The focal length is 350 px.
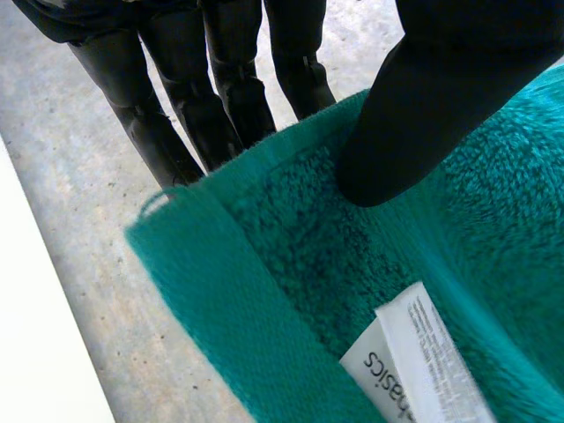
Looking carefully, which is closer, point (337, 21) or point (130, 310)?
point (130, 310)

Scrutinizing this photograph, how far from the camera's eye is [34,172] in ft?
2.103

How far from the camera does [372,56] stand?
2.274 feet

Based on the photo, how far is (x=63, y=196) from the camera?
0.624 metres

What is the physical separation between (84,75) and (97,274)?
0.409 metres

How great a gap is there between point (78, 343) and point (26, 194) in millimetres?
296

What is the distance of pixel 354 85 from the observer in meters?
0.678

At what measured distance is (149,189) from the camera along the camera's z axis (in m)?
0.618

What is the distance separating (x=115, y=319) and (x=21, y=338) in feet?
0.409

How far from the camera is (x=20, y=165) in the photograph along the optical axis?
0.647 meters

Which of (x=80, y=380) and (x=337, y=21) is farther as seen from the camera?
(x=337, y=21)

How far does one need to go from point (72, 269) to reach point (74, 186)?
6.01 inches

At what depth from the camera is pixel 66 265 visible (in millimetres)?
589

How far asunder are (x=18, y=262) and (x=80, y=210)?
0.417ft

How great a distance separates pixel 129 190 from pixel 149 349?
27.5 centimetres

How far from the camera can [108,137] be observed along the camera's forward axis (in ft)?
2.138

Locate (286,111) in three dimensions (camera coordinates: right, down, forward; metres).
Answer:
(0.008, -0.195, 0.655)

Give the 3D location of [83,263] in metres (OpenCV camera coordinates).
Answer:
(-0.342, 0.084, 0.589)

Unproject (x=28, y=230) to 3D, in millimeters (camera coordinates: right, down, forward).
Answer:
(-431, 27, 582)

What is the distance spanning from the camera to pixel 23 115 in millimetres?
677
